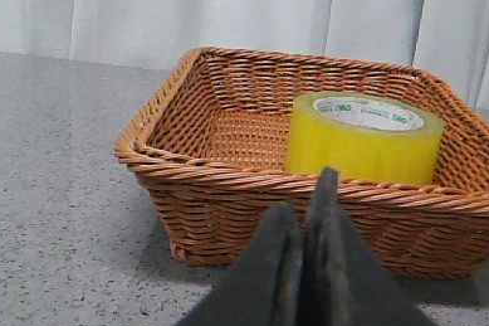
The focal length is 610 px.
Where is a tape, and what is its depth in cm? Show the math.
Position in the image: (376, 139)
Endpoints: (289, 128), (437, 145)
Size in pixels = √((437 − 289)² + (145 − 128)²) = 149 px
Real size ≈ 10.5 cm
Distance = focal length × real size / size in pixels = 610 × 10.5 / 149 = 43.0 cm
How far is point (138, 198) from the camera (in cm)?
41.4
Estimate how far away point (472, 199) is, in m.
0.308
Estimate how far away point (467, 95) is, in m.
0.818
